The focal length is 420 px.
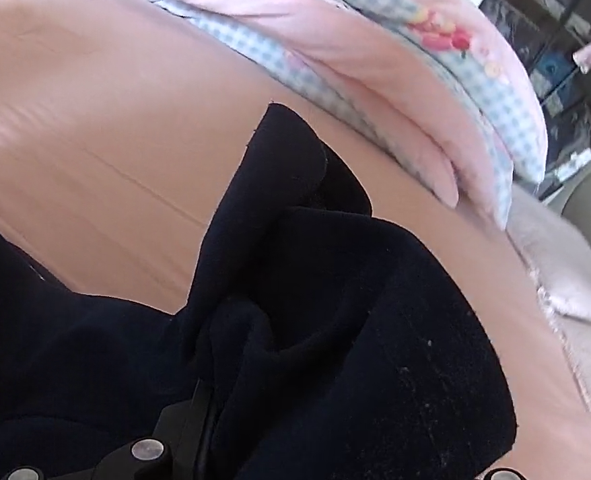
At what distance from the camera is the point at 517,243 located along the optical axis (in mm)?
803

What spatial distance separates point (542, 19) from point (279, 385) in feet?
7.641

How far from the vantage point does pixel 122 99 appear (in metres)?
0.382

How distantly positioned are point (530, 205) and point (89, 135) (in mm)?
1053

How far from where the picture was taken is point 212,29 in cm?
76.7

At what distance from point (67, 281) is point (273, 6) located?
61.0cm

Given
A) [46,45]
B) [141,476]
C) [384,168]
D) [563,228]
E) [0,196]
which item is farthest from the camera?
[563,228]

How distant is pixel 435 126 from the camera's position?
2.117 ft

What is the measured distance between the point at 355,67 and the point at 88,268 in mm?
568

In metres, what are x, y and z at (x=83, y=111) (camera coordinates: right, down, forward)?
(-0.190, -0.119, 0.328)

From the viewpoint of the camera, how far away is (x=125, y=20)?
0.604 metres

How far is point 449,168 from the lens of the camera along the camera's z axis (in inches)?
27.15

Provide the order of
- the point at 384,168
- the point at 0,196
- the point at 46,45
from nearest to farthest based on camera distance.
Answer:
1. the point at 0,196
2. the point at 46,45
3. the point at 384,168

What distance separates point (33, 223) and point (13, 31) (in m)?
0.363

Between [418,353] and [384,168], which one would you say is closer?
[418,353]

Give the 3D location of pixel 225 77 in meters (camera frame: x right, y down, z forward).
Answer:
(-0.105, -0.252, 0.598)

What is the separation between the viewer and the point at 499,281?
0.567m

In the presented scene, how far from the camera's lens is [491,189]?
0.667 m

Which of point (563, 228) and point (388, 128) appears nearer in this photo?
point (388, 128)

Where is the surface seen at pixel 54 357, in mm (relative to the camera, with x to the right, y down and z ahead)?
(-92, 44, 134)

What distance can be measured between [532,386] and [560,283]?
39.4 centimetres

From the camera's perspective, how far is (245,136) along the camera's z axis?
1.512ft

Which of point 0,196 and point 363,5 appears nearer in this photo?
point 0,196
